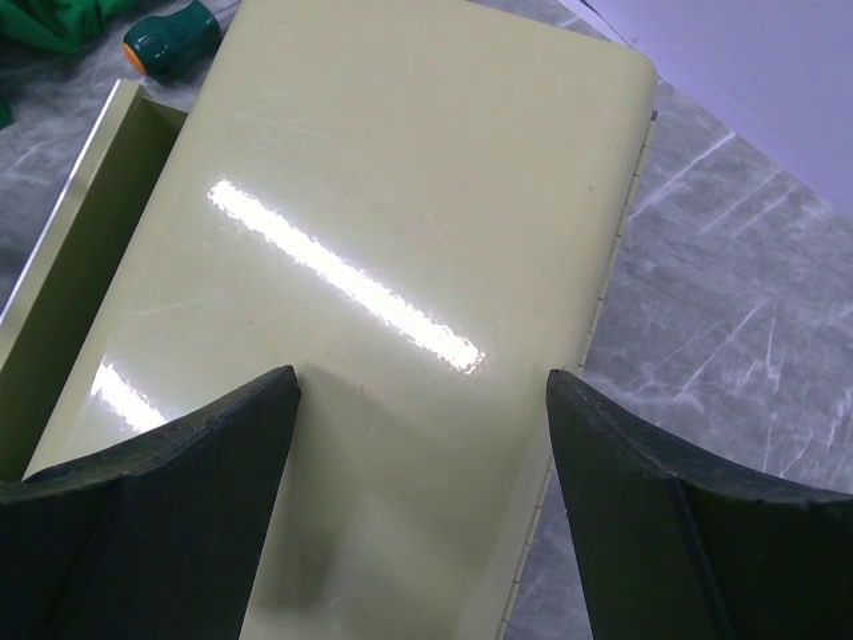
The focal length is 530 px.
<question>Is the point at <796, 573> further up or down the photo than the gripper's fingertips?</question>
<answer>down</answer>
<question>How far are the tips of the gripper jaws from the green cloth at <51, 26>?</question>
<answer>around 36.2 centimeters</answer>
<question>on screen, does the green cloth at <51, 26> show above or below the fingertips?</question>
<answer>above</answer>
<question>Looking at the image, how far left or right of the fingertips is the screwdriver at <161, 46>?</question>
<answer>17.2 centimeters left</answer>
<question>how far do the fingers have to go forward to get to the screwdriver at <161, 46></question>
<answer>around 26.0 centimeters</answer>
